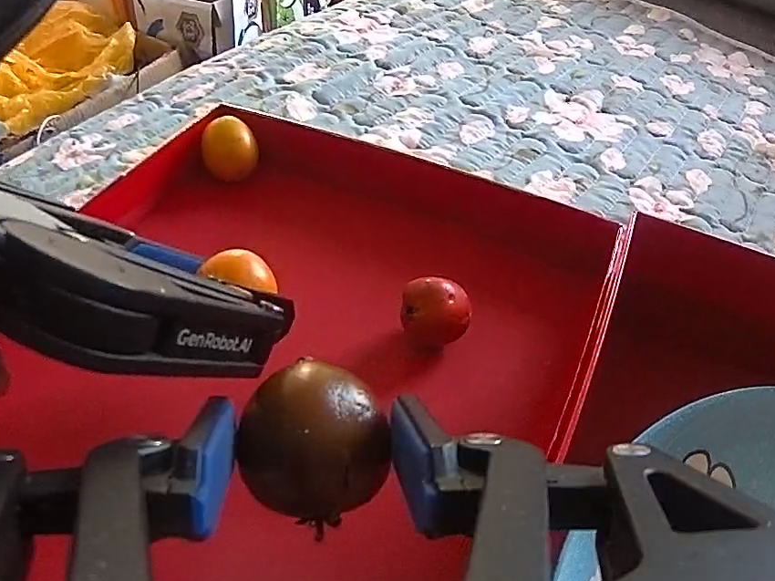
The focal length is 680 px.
Find the true width of the orange fruit at 230,148. -> 3.2 cm
Quick check: width of the small red fruit at 437,305? -> 3.0 cm
What's nearer the camera in this picture, the orange fruit at 230,148 or the small red fruit at 437,305? -> the small red fruit
What distance separates the small red fruit at 437,305 from the orange fruit at 230,148? -> 15.6 cm
